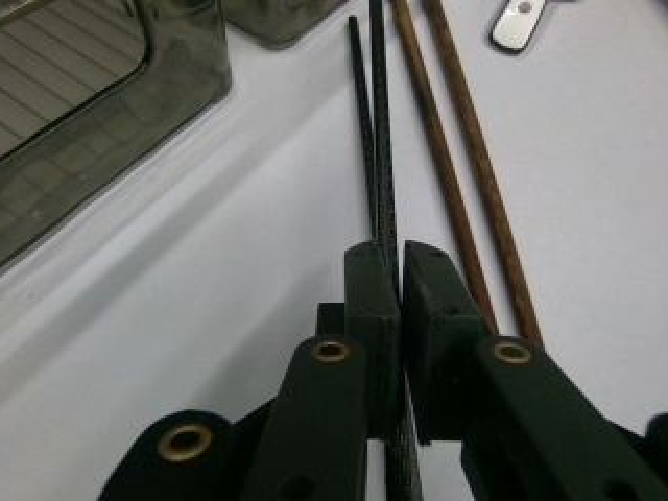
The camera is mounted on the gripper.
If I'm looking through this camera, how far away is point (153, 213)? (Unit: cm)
approximately 15.5 centimeters
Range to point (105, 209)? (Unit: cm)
approximately 15.4 centimeters
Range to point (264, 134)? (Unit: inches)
approximately 6.8 inches
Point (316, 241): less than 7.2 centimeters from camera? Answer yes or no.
no
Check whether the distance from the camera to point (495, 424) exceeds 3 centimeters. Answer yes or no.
yes
